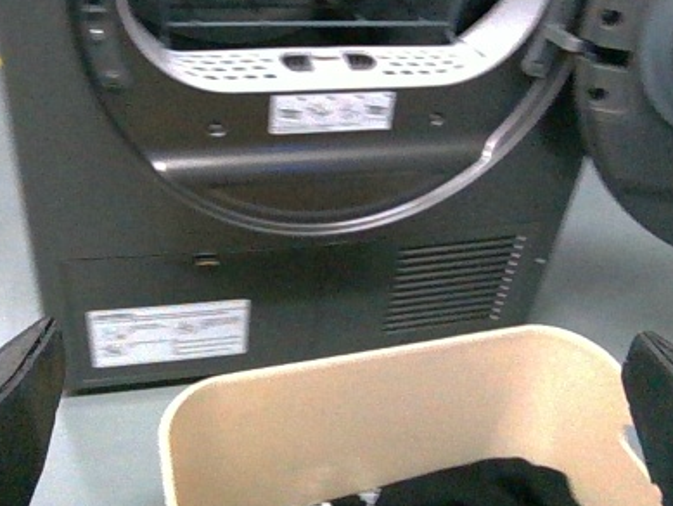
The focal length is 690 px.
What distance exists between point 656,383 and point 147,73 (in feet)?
1.824

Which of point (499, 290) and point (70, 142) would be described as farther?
point (499, 290)

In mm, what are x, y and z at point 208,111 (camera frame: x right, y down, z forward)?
(-118, -130, 623)

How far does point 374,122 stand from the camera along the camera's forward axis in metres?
0.682

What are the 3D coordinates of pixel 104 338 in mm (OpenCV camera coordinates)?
(-247, 92, 723)

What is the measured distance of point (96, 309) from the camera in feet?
2.293

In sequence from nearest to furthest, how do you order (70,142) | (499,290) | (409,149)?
(70,142) → (409,149) → (499,290)

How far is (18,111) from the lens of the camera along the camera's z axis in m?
0.559

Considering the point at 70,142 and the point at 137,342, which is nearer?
the point at 70,142

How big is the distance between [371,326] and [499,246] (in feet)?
0.566

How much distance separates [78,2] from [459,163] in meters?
0.405

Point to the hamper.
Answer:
[416,402]

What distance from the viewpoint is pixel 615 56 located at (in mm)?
636

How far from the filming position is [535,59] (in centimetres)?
67.2

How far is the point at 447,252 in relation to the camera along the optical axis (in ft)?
2.578

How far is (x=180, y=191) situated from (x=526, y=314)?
47.2 cm

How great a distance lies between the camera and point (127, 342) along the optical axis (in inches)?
28.91

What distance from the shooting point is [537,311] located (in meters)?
0.961

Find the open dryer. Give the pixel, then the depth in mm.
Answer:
(35, 141), 579 mm
